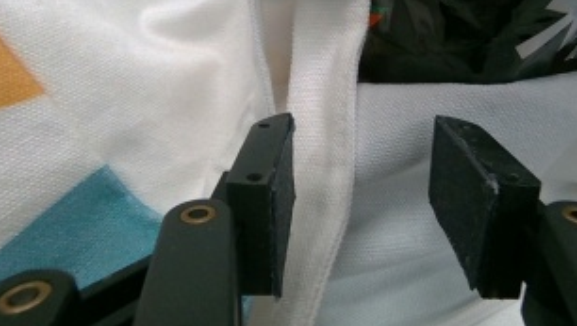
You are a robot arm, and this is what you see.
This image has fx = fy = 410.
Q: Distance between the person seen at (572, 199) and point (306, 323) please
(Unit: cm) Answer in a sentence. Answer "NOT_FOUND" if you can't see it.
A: NOT_FOUND
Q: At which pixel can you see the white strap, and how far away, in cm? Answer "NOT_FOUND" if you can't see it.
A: (325, 97), 10.7 centimeters
